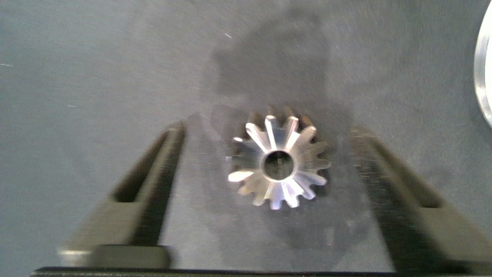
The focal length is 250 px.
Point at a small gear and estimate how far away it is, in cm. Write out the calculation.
Location: (277, 160)
Edges: (238, 150), (319, 170)
Size in the image = sqrt((319 - 238)^2 + (170 - 150)^2) = 83 px
Actual size ≈ 4.4 cm
Depth = focal length * actual size / size in the image = 250 * 4.4 / 83 = 13.3 cm
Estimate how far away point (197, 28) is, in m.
0.136
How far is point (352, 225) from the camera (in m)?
0.166
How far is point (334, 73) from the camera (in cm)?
13.9
